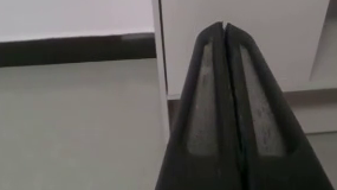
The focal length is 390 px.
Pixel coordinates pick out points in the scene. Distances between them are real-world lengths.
1. Next, the distance between pixel (x=159, y=115) and pixel (x=174, y=54).
196 mm
2. Pixel (x=159, y=115) is how far from the camera?
639 mm
3. Could you figure out which of pixel (x=59, y=137) and pixel (x=174, y=54) is farther away?
pixel (x=59, y=137)
4. Judging by depth only, is pixel (x=171, y=90) nearer to the viewer than pixel (x=105, y=116)?
yes
5. Find out if pixel (x=91, y=75) is farther than 300 mm from the camera
yes
